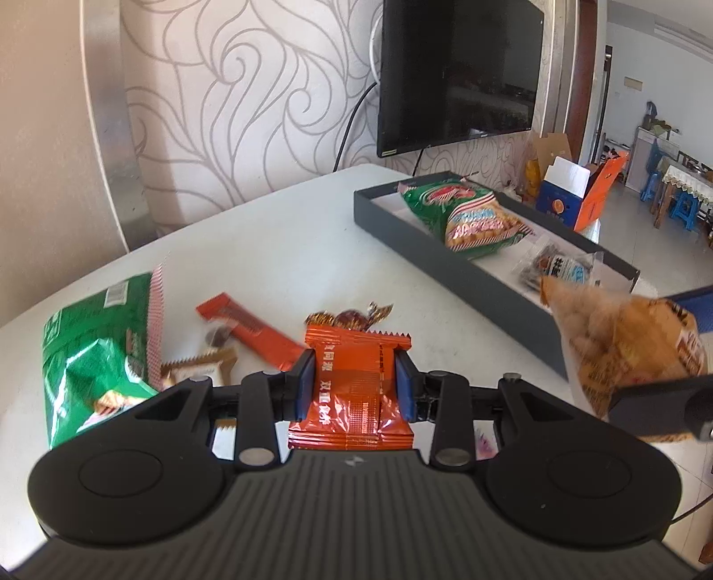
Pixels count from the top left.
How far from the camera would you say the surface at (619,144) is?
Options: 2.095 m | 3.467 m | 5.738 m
3.467 m
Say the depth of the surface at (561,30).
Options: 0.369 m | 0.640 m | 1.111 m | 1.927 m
1.111 m
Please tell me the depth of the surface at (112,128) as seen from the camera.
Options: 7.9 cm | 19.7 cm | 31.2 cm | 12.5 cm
31.2 cm
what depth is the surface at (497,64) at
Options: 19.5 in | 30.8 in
30.8 in
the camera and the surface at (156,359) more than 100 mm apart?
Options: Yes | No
Yes
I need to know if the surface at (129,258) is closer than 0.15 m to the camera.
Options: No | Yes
No
